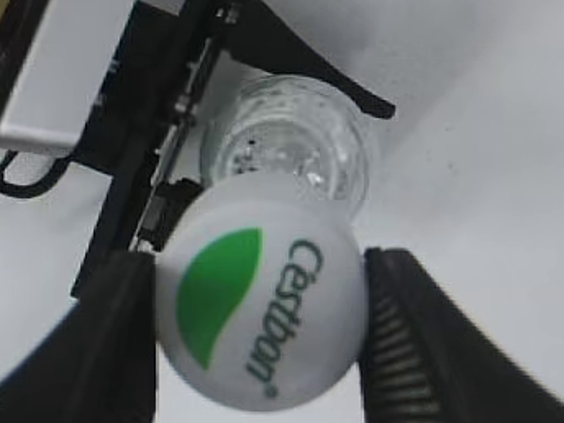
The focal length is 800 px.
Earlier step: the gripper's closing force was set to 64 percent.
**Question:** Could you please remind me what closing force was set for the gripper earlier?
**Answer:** The gripper's closing force was set to 64 percent.

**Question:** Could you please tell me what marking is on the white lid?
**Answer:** It has a green leaf-like shape and the word "C'estbon" printed on it.

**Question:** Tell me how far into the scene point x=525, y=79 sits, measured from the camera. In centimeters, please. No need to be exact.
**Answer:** 35 cm

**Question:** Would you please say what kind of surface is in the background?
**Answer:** The background is a plain, pale grey or white surface.

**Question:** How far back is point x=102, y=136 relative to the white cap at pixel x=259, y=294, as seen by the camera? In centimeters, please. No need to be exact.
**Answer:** 17 cm

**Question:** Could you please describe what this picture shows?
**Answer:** A clear container with a white, green-marked lid sits close to the camera between dark gripper fingers, with black and silver equipment behind it and a pale surface below.

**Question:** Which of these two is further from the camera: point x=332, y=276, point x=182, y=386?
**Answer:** point x=182, y=386

